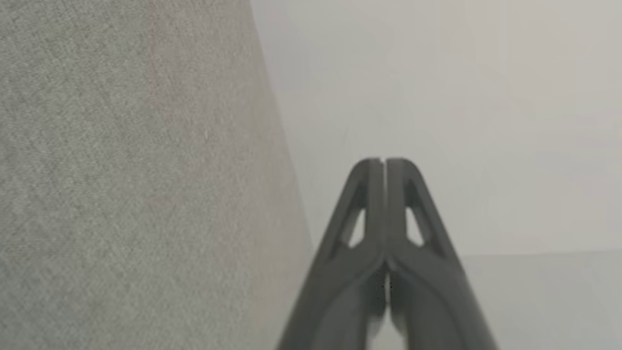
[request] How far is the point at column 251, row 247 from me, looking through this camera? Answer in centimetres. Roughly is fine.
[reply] It's roughly 39cm from the lens.
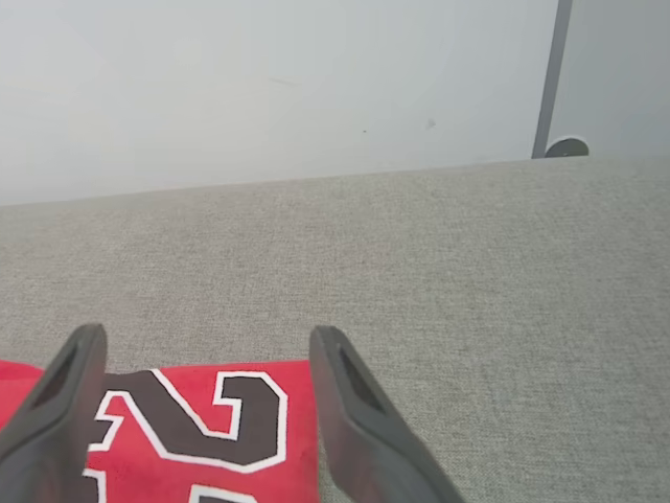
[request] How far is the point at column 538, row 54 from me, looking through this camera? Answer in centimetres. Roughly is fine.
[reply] It's roughly 54cm from the lens.
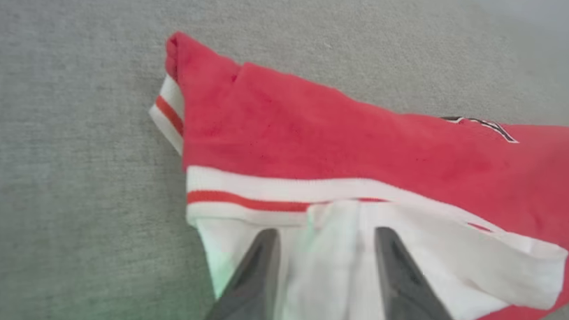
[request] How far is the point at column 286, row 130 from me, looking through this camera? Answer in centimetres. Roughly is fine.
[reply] It's roughly 14cm from the lens.
